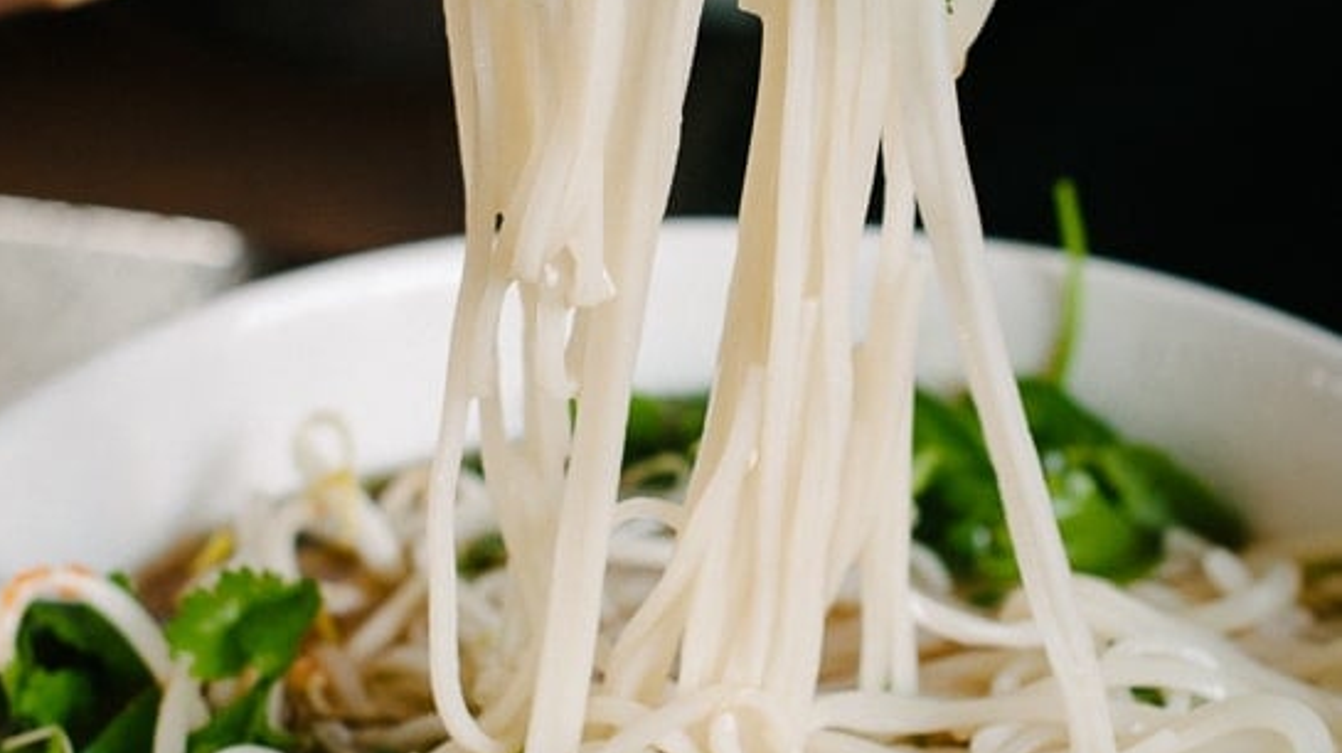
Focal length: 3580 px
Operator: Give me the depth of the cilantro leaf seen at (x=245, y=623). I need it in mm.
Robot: 467
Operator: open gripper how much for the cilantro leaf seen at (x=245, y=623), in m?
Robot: 0.020
